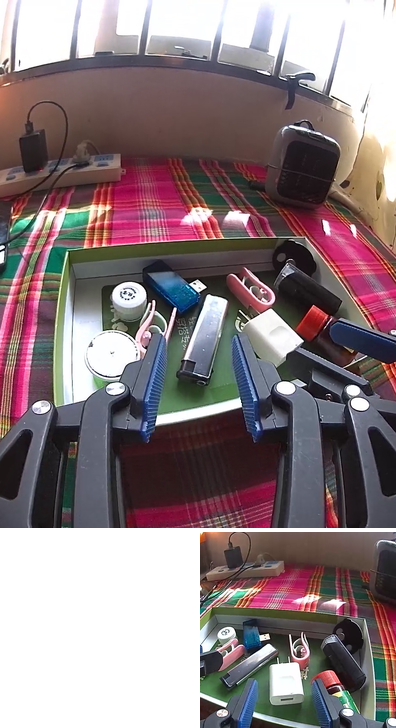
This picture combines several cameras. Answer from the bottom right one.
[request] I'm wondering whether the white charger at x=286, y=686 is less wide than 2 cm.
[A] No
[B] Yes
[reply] A
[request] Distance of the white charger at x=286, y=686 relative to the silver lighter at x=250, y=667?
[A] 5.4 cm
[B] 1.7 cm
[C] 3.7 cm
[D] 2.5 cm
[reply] A
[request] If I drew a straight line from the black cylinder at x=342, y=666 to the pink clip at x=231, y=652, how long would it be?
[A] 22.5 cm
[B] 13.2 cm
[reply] B
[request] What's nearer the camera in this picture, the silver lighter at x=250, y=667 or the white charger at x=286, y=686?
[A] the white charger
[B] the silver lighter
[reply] A
